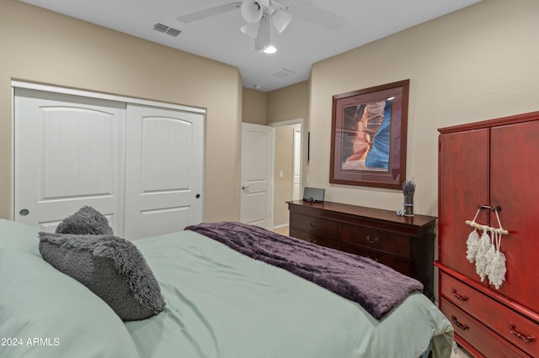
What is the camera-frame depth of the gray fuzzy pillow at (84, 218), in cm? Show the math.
Opposite edges: (55, 231), (113, 232)
True size parallel to the image plane ≈ 30.3 cm
Size in pixels = √((113 - 55)² + (232 - 231)²) = 58 px
Focal length ≈ 270 px
Depth = focal length × true size / size in pixels = 270 × 30.3 / 58 = 141.1 cm
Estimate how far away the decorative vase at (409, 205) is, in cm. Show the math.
Opposite edges: (408, 195), (408, 216)
True size parallel to the image plane ≈ 20.1 cm
Size in pixels = 216 - 195 = 21 px
Depth = focal length × true size / size in pixels = 270 × 20.1 / 21 = 258.4 cm
